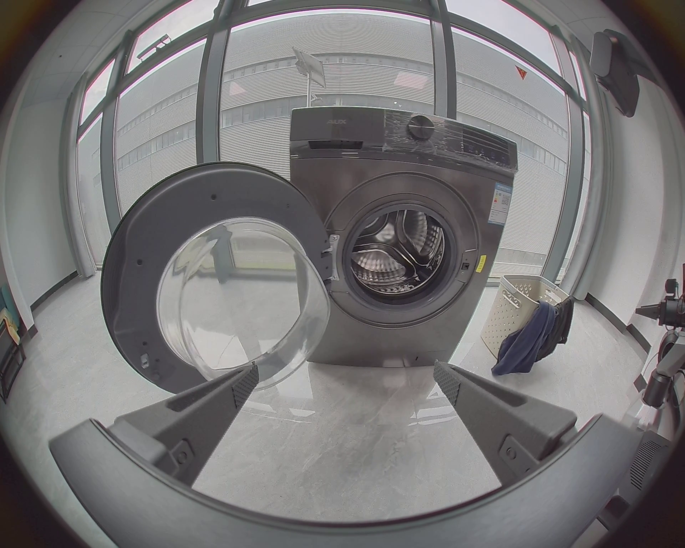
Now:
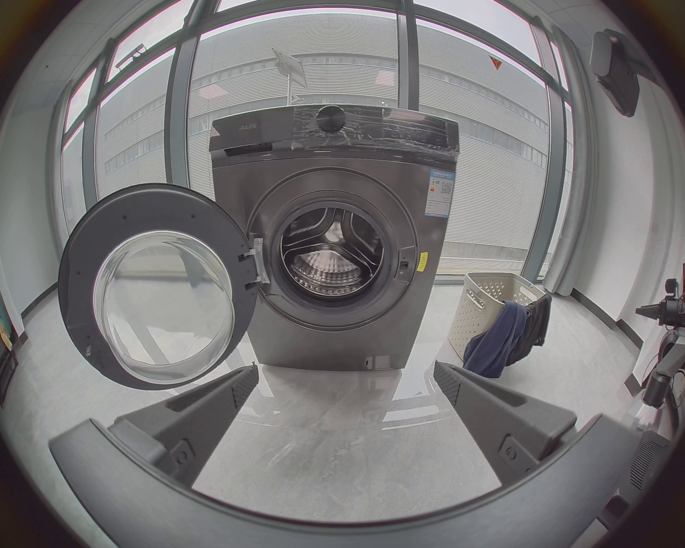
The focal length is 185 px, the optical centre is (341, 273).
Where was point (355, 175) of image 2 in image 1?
[436, 182]
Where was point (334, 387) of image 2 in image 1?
[384, 383]
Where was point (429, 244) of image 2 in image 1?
[488, 248]
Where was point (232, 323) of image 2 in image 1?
[325, 320]
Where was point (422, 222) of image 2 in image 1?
[485, 228]
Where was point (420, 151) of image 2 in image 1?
[489, 166]
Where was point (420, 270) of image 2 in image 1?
[478, 271]
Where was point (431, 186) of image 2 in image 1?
[495, 197]
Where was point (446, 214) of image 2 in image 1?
[503, 222]
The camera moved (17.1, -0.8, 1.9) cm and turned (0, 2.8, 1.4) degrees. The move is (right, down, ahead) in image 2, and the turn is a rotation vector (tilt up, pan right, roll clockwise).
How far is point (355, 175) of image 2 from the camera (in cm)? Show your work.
In image 1: (436, 182)
Lens distortion: too large to triangulate
Estimated depth ~ 37.5 cm
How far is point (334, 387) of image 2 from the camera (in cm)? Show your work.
In image 1: (384, 383)
Lens distortion: too large to triangulate
Estimated depth ~ 62.4 cm
